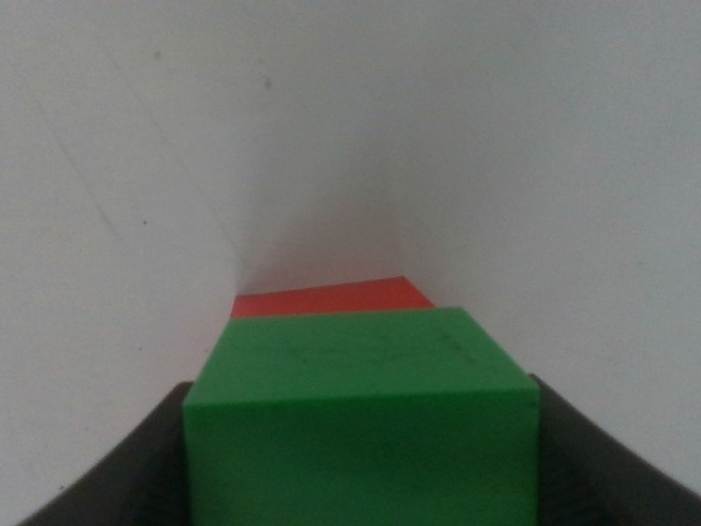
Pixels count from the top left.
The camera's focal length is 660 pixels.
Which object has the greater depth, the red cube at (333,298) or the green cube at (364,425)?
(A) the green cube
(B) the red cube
B
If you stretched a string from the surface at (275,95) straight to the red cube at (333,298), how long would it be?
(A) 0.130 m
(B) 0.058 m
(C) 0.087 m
B
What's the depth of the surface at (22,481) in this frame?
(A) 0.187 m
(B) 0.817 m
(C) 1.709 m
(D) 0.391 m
A
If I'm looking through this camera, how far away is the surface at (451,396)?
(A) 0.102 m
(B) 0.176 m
A
